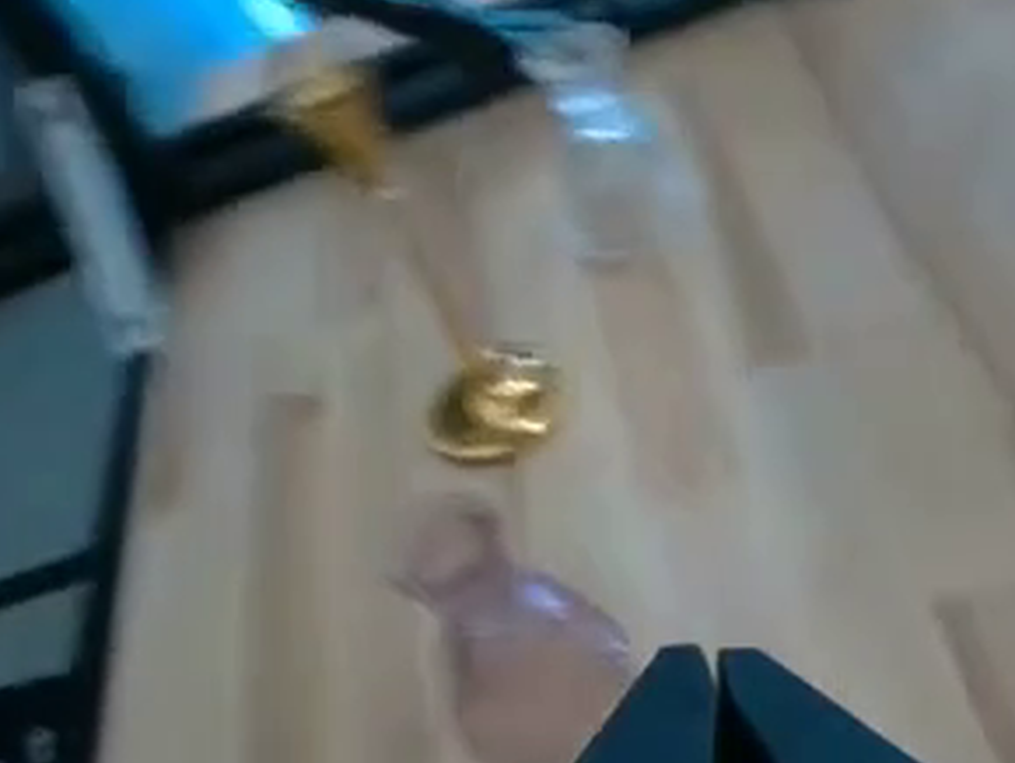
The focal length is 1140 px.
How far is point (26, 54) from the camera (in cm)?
58.9
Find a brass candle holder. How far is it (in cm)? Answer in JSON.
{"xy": [495, 414], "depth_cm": 48.1}
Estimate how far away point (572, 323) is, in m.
0.52
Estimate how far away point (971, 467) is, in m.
0.41
